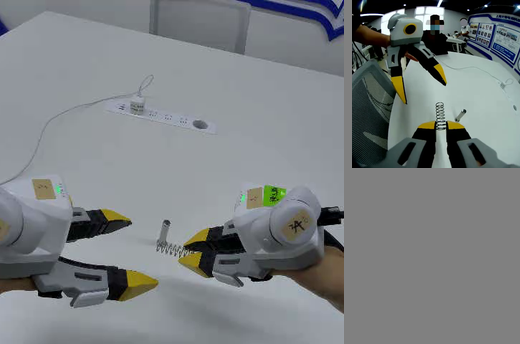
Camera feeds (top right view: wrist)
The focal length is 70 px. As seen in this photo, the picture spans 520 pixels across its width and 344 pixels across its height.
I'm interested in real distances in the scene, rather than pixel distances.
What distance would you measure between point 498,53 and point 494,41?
512 millimetres

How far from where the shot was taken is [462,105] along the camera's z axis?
240mm

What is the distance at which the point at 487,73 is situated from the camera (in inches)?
17.54

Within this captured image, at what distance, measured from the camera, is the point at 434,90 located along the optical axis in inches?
11.25

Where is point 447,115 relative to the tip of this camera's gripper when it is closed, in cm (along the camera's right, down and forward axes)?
(2.1, 3.0, 9.0)

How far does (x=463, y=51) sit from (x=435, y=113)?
2.68 meters

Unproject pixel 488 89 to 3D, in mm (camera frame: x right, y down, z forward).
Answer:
(277, 28, 314)

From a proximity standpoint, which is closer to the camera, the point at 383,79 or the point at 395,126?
the point at 395,126

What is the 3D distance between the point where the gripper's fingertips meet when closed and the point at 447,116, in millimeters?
94

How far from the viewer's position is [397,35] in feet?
0.36

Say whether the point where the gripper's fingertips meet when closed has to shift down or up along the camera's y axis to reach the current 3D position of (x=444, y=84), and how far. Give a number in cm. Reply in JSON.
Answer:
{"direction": "up", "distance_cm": 6.5}

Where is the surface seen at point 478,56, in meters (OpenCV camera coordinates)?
(1.950, -1.317, 2.817)

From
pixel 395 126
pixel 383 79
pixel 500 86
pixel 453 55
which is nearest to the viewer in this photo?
pixel 395 126

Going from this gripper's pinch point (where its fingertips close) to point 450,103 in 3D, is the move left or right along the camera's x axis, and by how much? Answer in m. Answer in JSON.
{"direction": "right", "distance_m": 0.035}

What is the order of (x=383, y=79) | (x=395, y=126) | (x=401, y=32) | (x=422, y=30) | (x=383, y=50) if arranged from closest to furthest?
(x=401, y=32) < (x=422, y=30) < (x=395, y=126) < (x=383, y=79) < (x=383, y=50)

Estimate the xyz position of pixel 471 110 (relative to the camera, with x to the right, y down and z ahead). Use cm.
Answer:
(12.5, 9.4, 22.5)

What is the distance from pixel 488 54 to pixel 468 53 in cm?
149.1

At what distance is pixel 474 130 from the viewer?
6.74 inches

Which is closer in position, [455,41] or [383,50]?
[455,41]

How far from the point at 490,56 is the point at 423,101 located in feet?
9.77

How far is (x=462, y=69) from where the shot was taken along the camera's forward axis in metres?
0.44

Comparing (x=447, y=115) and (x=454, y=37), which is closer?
(x=447, y=115)

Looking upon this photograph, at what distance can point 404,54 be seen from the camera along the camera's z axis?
19.5cm

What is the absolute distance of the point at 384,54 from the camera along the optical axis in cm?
276.2

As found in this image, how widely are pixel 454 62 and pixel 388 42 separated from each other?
1.428ft

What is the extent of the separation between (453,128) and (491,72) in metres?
0.60

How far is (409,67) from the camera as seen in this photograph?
1.312 ft
